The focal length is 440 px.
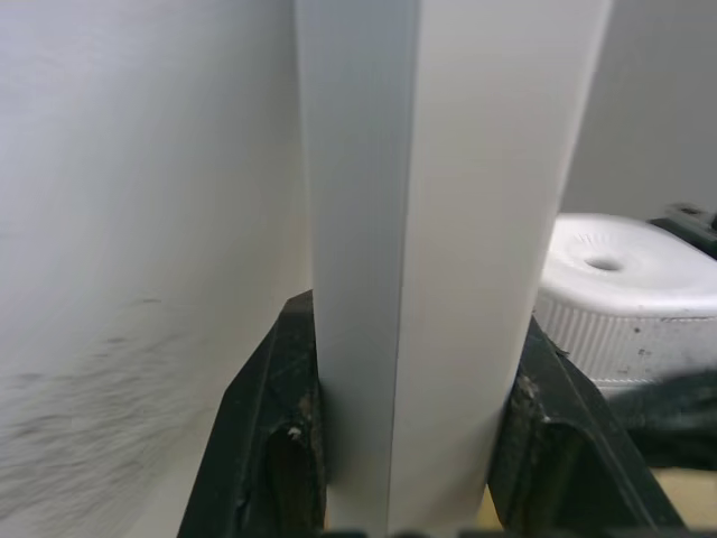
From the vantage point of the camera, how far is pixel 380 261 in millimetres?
52

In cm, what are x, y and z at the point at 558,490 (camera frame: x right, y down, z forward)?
(2.7, 3.0, 5.9)

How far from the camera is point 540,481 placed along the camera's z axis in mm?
61

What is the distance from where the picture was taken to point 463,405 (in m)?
0.061

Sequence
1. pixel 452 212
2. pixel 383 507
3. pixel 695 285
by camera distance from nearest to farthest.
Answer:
1. pixel 452 212
2. pixel 383 507
3. pixel 695 285

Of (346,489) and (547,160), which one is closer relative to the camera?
(547,160)

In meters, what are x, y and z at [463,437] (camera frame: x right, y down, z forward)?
(0.015, 0.025, 0.064)

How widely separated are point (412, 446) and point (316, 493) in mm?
16

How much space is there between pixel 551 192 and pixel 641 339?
61mm

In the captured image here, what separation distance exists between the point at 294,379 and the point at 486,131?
4.1 cm

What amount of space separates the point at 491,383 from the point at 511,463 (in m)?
0.014

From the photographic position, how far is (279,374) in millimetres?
64

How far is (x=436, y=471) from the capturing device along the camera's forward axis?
0.067 metres

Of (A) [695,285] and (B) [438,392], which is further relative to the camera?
(A) [695,285]

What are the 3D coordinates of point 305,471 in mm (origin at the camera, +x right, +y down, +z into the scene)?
(-7, 28, 61)

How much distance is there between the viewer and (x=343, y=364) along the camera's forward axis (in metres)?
0.061

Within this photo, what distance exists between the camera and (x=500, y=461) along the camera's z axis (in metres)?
0.067

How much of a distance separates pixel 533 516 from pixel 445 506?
0.015 m

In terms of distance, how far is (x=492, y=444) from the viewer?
0.218 feet

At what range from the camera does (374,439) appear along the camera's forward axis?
2.52 inches

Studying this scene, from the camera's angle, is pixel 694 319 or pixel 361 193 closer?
pixel 361 193

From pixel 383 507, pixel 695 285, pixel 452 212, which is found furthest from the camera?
pixel 695 285
